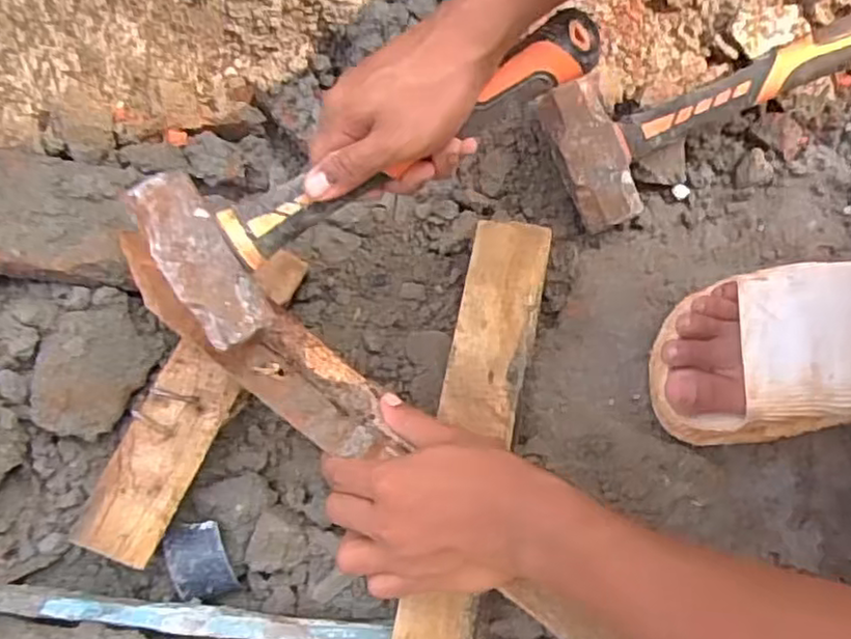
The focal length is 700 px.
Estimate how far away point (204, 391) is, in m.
0.513
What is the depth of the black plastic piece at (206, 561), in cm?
51.6
